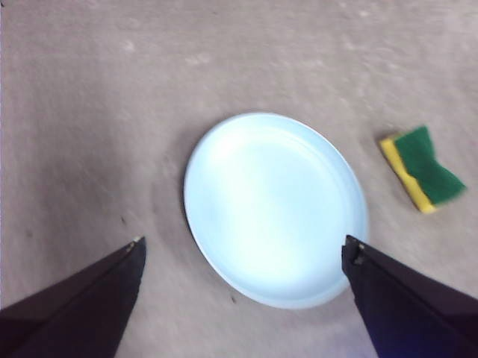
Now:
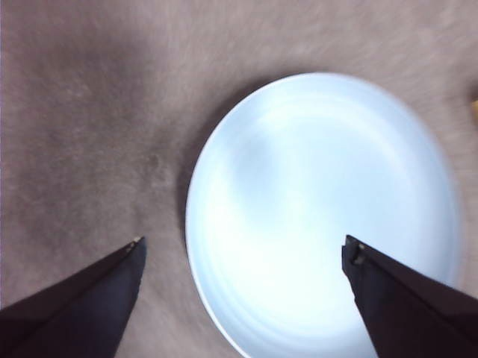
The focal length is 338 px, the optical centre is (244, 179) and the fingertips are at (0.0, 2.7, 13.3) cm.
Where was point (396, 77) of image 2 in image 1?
[325, 124]
